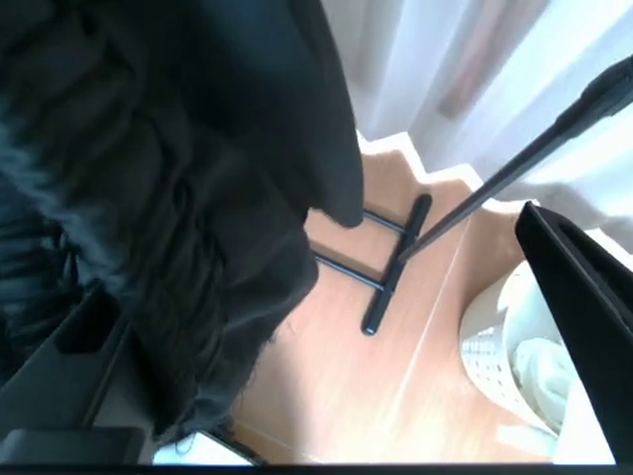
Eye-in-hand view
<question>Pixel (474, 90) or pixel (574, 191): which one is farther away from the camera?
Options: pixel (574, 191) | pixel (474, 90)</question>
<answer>pixel (574, 191)</answer>
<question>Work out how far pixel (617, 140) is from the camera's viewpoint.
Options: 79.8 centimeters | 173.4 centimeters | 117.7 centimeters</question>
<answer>79.8 centimeters</answer>
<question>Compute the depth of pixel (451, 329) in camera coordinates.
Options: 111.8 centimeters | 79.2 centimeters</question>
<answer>111.8 centimeters</answer>
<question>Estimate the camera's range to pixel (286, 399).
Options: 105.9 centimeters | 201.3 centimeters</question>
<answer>105.9 centimeters</answer>
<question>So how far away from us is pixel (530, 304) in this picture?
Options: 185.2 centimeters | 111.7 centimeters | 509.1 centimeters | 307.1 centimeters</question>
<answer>111.7 centimeters</answer>
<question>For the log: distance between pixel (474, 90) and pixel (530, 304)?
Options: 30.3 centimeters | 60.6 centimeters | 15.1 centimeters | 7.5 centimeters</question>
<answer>60.6 centimeters</answer>
